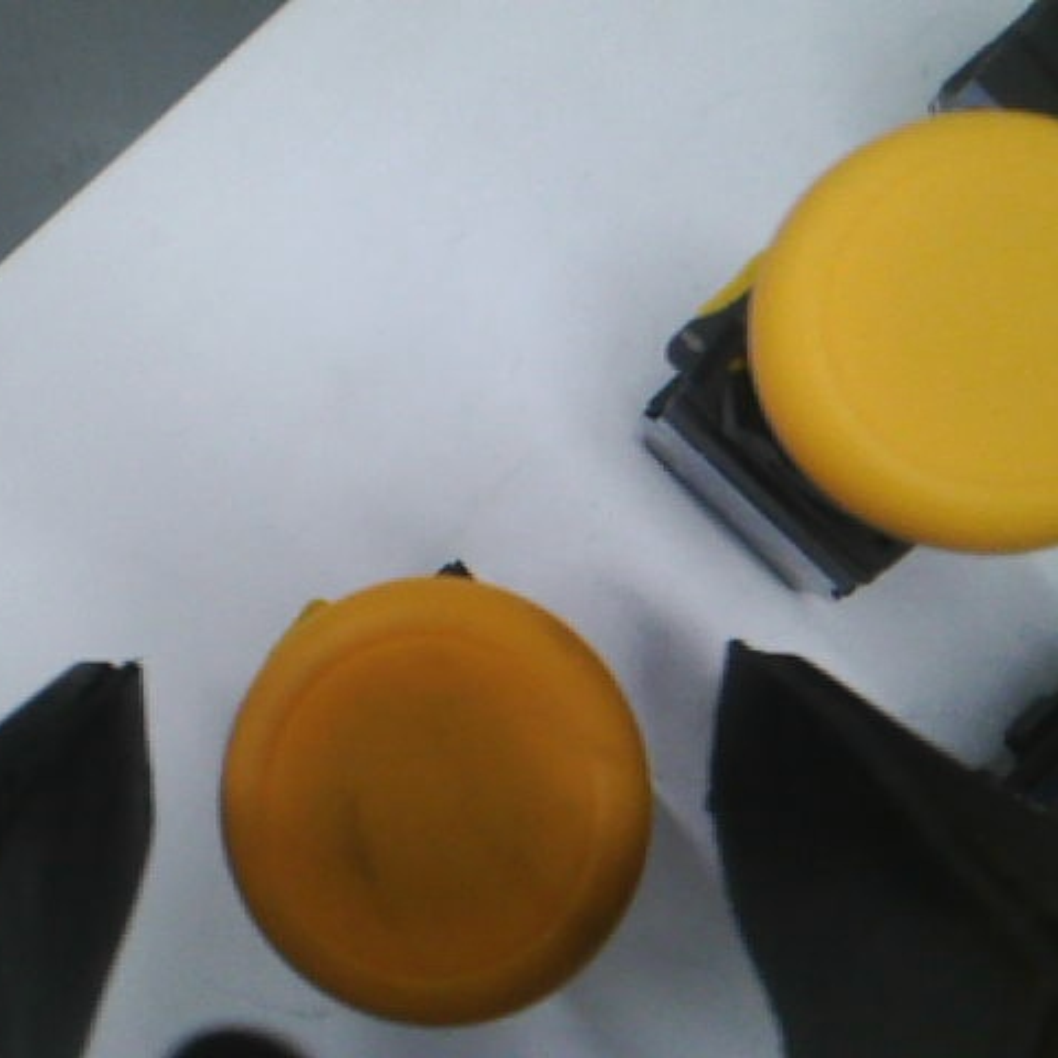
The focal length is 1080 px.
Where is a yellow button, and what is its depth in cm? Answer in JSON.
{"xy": [437, 796], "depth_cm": 9.3}
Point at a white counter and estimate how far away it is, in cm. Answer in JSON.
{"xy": [384, 331], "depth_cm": 17.4}
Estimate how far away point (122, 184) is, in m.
0.180
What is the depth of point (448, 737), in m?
0.094
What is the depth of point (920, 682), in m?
0.160
